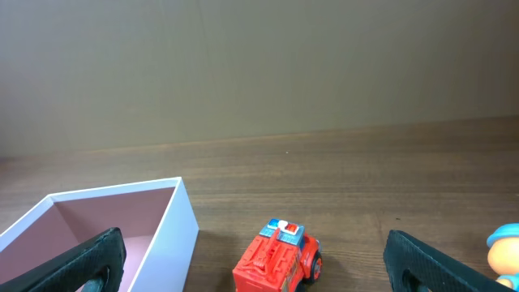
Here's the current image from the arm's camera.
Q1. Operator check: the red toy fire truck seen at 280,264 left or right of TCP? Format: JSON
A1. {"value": "right"}

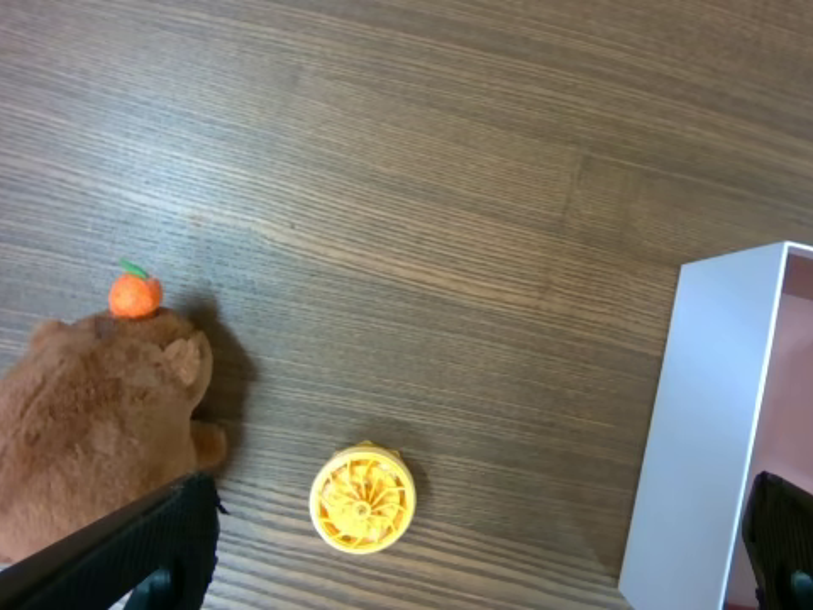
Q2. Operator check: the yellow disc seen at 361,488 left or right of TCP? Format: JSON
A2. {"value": "left"}

